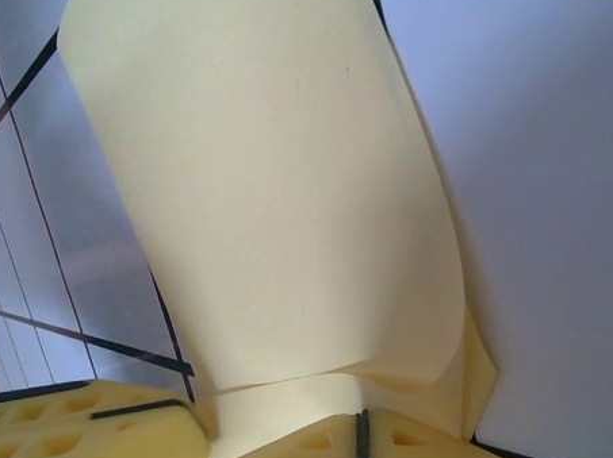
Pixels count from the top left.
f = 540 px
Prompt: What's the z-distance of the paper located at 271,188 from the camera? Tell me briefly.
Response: Maybe 3.8 inches.

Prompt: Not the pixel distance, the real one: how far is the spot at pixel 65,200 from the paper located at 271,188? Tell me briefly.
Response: About 5.2 inches, straight-line.

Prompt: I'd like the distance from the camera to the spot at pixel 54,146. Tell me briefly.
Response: Depth: 7.6 inches.

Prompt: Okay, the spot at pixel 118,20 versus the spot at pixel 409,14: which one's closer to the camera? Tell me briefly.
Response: The spot at pixel 409,14 is in front.

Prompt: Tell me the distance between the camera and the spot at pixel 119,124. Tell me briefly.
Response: 5.5 inches.

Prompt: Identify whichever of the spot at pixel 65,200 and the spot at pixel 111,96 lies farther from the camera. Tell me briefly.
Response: The spot at pixel 65,200, I'd say.

